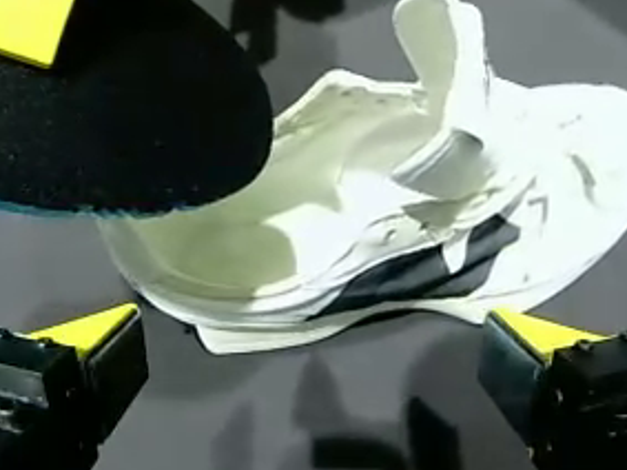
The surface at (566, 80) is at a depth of 285 mm.
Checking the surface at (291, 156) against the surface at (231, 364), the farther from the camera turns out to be the surface at (231, 364).
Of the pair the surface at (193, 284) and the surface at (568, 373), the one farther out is the surface at (193, 284).
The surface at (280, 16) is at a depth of 362 mm.
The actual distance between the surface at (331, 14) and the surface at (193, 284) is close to 263 mm.
